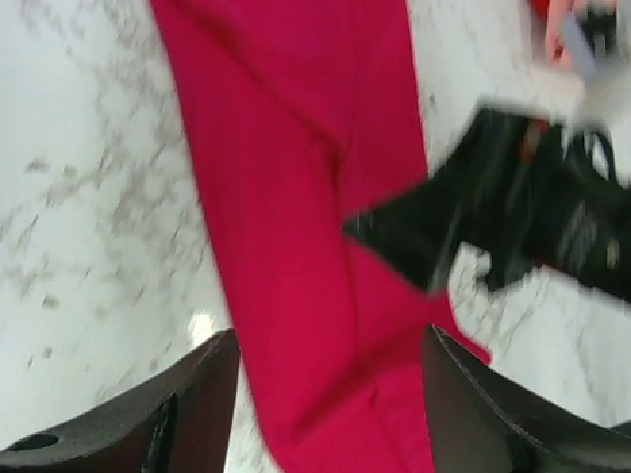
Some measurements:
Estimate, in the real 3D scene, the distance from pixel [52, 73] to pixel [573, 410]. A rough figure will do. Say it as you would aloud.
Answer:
six hundred twenty-three millimetres
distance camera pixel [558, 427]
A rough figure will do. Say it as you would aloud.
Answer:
seventy-five millimetres
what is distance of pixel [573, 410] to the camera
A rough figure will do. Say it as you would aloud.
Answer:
six hundred one millimetres
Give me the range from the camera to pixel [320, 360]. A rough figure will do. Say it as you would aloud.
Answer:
four hundred forty-five millimetres
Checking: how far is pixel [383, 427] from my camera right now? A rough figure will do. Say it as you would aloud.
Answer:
four hundred seventy-one millimetres
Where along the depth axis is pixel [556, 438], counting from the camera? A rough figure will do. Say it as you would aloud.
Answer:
seventy millimetres
